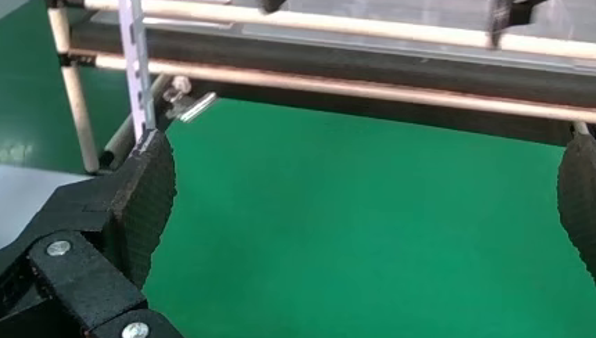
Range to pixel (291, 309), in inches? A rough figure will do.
Approximately 23in.
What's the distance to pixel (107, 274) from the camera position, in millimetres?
103mm from the camera.
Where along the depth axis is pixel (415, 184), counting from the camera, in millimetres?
719mm or so.
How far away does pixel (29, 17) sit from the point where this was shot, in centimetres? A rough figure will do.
Roughly 262cm from the viewpoint.
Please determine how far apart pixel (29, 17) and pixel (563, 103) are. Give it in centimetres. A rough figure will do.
Looks like 235cm.
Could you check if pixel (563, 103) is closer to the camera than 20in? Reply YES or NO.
NO
